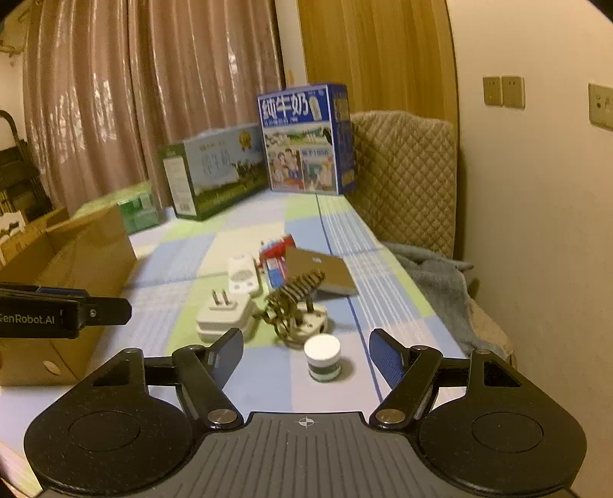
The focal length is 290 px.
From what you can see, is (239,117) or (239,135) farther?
(239,117)

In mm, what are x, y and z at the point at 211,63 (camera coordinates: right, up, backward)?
(-537, 1130, -1247)

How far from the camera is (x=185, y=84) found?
1.309 meters

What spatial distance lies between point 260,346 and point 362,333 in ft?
0.356

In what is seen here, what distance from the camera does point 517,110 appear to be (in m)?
0.512

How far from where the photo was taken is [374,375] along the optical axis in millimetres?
240

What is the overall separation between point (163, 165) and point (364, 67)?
2.048 ft

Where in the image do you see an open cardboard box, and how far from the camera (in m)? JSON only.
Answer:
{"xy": [77, 260], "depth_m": 0.298}

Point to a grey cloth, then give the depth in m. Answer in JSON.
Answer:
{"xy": [436, 276], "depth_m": 0.722}

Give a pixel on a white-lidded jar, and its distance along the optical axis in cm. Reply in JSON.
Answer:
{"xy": [323, 356], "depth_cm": 23.0}

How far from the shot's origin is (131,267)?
0.491 metres

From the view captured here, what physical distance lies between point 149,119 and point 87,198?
71.7 centimetres

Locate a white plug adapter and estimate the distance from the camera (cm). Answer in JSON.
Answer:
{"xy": [226, 316], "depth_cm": 29.8}

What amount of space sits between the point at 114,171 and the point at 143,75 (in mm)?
628

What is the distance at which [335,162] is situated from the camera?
0.653 m

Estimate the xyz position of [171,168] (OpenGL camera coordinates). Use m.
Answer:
(-0.337, 0.241, -0.625)

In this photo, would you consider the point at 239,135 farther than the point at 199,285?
Yes

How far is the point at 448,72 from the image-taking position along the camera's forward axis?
69.1 cm

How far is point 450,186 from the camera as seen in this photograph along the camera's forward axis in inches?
31.56

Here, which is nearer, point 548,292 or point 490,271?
point 548,292

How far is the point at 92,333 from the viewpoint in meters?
0.304
